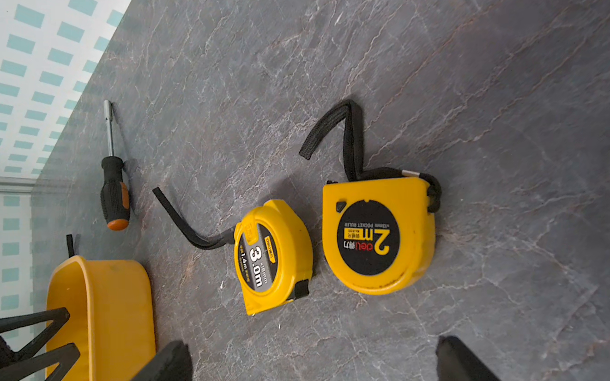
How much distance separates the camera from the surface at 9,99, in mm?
587mm
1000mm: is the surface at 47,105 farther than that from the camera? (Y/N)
N
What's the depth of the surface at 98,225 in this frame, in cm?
48.2cm
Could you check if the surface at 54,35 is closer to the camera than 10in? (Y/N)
N
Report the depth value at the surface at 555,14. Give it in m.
0.133m
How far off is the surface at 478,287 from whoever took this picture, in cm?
14.7cm
